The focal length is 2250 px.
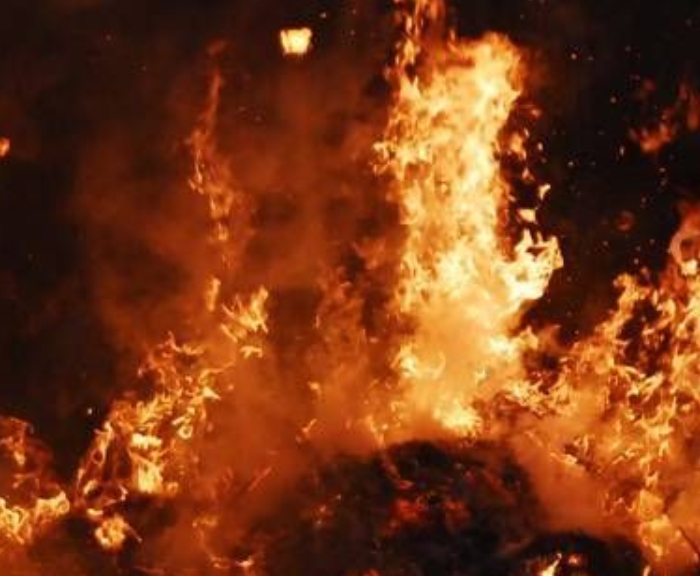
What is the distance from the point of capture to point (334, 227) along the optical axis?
10.4 metres

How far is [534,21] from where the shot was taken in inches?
845

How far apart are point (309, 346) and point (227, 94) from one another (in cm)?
274

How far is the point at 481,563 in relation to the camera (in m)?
7.60

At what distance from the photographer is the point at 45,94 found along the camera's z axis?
11811mm

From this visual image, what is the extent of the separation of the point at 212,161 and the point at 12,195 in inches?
56.6

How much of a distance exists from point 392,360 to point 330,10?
4818 millimetres

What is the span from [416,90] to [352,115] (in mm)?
1585

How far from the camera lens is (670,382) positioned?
864 centimetres

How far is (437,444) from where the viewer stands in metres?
8.21

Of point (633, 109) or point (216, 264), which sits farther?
point (633, 109)

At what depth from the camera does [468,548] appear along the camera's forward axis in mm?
7681

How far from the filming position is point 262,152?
36.1ft

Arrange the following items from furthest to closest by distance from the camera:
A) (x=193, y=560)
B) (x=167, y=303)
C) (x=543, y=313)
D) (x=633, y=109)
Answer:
(x=633, y=109) > (x=543, y=313) > (x=167, y=303) > (x=193, y=560)

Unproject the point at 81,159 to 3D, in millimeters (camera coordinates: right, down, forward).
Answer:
(-1353, -649, 11455)

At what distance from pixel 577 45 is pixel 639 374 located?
14.5 meters

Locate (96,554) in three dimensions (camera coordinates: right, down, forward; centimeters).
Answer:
(-89, 94, 807)

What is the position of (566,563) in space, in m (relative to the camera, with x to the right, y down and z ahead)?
(0.72, 0.91, 7.50)

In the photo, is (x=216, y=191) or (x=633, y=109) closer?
(x=216, y=191)

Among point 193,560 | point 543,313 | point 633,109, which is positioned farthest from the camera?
point 633,109

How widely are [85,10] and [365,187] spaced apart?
107 inches

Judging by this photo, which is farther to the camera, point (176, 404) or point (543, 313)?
point (543, 313)

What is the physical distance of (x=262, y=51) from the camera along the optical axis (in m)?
12.6
